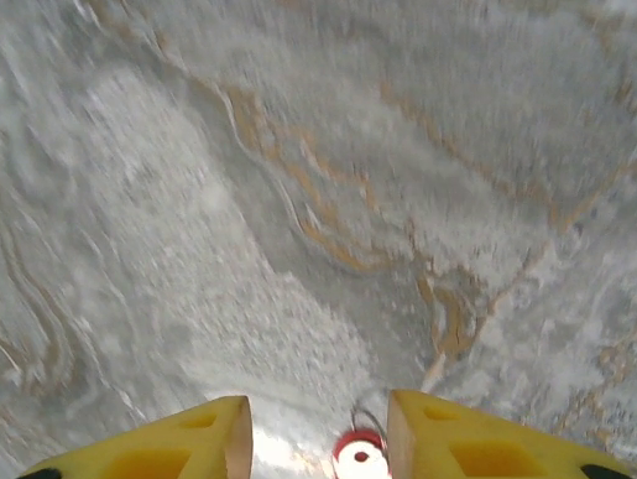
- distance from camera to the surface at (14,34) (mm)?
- 187 millimetres
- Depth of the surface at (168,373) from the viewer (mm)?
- 186 millimetres
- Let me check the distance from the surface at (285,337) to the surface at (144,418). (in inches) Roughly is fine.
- 3 inches
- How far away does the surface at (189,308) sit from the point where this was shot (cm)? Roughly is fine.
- 18 centimetres
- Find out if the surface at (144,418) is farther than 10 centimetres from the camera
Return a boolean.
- True
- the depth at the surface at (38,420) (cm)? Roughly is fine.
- 20 centimetres
